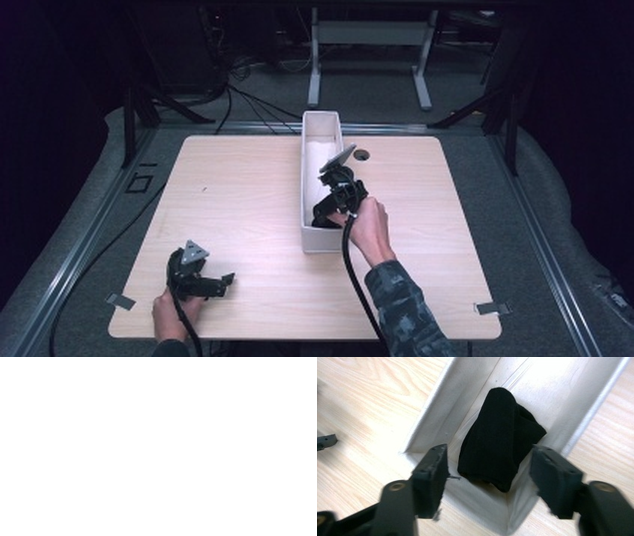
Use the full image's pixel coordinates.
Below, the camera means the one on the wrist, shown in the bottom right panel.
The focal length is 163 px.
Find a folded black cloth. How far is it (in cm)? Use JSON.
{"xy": [500, 446], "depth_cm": 14.1}
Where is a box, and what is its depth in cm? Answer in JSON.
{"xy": [429, 420], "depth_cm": 13.0}
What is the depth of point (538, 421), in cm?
19.7
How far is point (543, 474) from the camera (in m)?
0.08
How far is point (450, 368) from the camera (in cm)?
11.9
